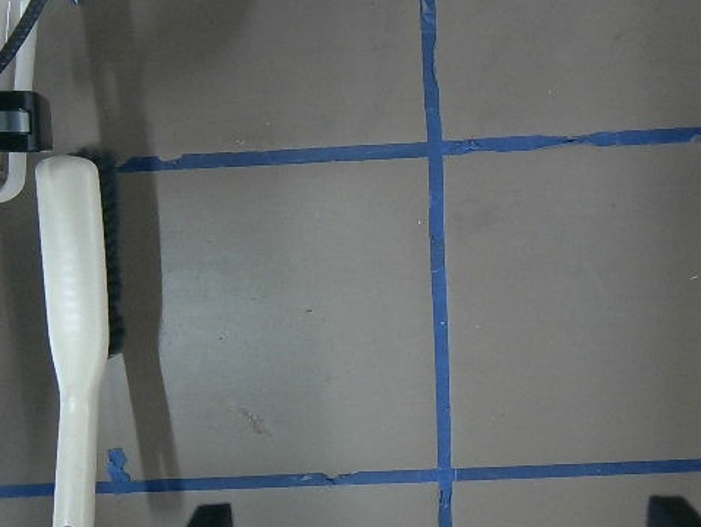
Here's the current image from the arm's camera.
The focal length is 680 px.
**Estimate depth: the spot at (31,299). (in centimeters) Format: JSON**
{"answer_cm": 50.2}

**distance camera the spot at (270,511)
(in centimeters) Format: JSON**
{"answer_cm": 51.6}

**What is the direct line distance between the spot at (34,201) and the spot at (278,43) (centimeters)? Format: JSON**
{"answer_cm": 20.4}

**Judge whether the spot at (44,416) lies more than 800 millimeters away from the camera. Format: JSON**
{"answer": false}

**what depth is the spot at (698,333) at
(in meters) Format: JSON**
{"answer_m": 0.471}

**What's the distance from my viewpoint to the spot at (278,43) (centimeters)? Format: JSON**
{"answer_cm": 46.0}

